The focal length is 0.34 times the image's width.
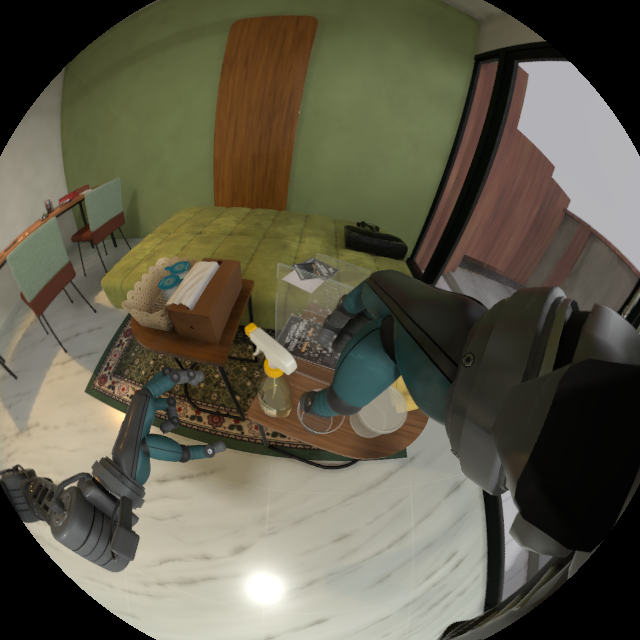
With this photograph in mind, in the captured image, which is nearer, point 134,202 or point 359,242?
point 359,242

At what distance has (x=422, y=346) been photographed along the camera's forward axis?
0.06m

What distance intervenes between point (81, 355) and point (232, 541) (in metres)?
1.36

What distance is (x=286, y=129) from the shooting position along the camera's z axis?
112.7 centimetres

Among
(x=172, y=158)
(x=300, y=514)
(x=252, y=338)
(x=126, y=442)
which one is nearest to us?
(x=126, y=442)

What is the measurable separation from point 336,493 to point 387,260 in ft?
4.00

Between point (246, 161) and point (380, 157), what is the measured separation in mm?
1029

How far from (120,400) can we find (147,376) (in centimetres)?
20.8

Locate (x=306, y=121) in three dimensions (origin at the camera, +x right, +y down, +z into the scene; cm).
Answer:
(-9.7, -142.9, 109.4)

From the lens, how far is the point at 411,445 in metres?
0.84

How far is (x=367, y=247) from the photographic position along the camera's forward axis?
1.19 metres

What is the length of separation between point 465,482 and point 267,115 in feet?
8.43

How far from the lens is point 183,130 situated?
1021 mm

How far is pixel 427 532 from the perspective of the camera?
0.53 m

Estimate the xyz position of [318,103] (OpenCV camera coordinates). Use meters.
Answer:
(-0.011, -1.530, 0.984)

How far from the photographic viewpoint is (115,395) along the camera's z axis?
0.70 meters

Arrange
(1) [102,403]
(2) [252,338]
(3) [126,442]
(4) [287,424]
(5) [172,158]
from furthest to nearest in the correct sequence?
(5) [172,158] → (1) [102,403] → (4) [287,424] → (2) [252,338] → (3) [126,442]

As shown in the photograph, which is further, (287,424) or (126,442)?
(287,424)

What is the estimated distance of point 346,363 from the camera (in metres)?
0.10

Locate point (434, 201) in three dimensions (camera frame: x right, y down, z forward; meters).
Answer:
(0.969, -1.003, 1.466)

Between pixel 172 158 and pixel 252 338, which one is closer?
pixel 252 338

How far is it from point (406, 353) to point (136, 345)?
1.38 meters

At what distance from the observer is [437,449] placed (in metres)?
0.83
